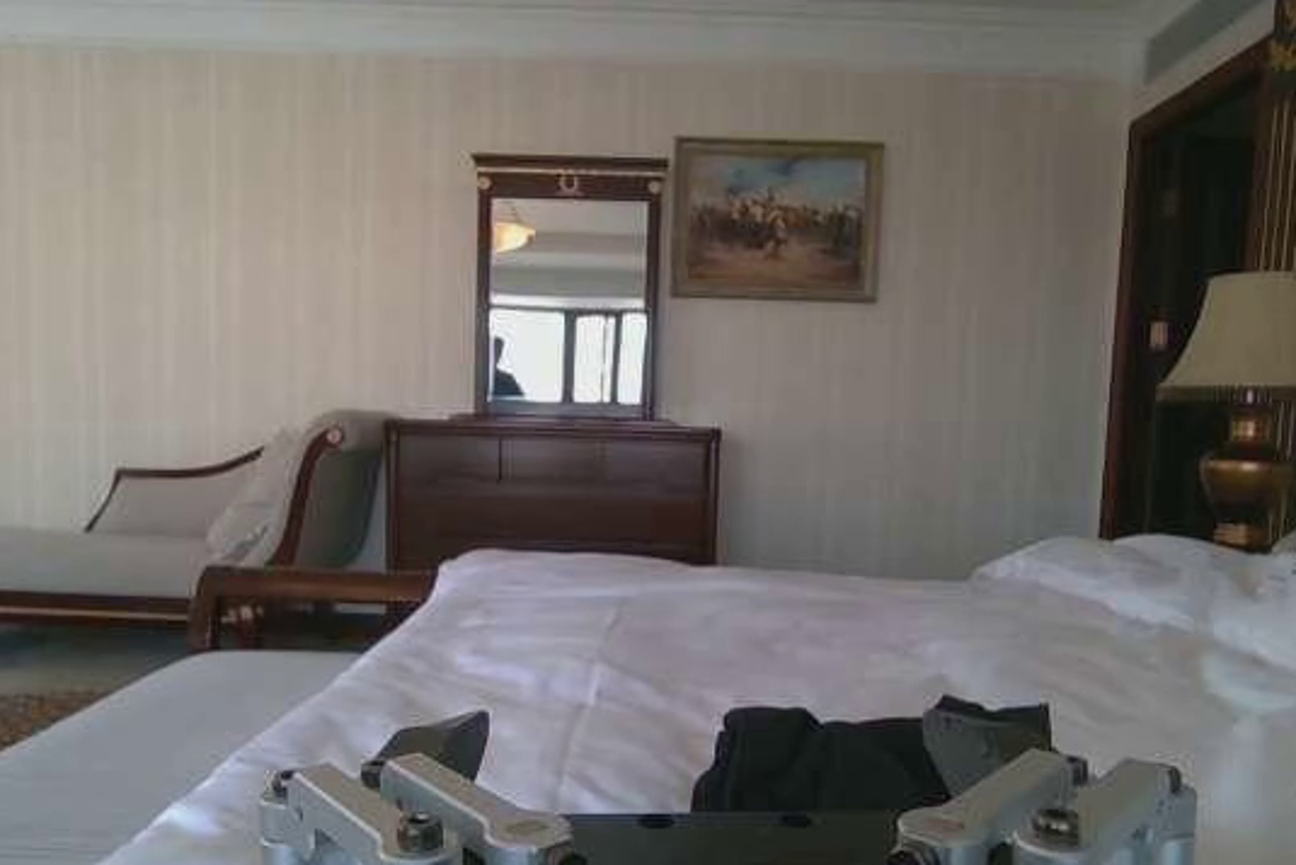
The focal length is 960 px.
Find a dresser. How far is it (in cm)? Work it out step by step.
Location: (541, 485)
Edge pixels: (388, 494), (715, 494)
Size in pixels = 715 − 388 = 327 px
Physical size ≈ 111.1 cm
Depth = focal length × physical size / size in pixels = 960 × 111.1 / 327 = 326.2 cm
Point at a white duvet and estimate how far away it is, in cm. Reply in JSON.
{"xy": [606, 662], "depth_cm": 101.4}
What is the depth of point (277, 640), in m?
3.410
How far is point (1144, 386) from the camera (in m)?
3.530
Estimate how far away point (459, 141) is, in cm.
360.0
